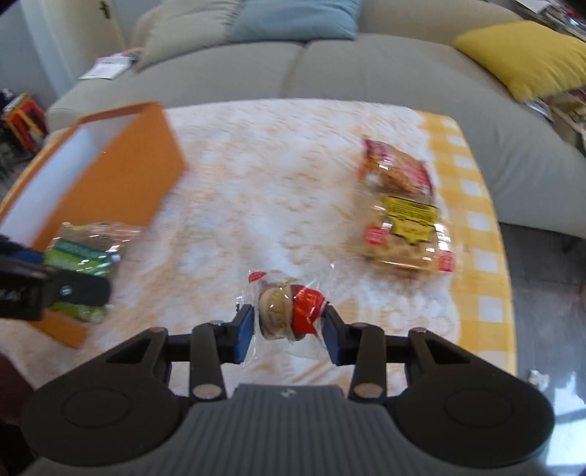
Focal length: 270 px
the spot at pixel (229, 335) camera distance:
0.094 metres
viewer distance to the spot at pixel (427, 143):
0.349 metres
Euclidean distance the spot at pixel (388, 79) to the spot at pixel (397, 372):
0.558 metres
spatial distance the spot at pixel (128, 308) to the spot at pixel (229, 335):
0.215 metres
far object the spot at pixel (441, 41) vs the spot at pixel (397, 372):
the spot at pixel (441, 41)
the spot at pixel (217, 152)/the spot at pixel (128, 308) closer to camera:
the spot at pixel (128, 308)
true distance the spot at pixel (427, 143) to the spot at pixel (441, 41):
0.790 metres
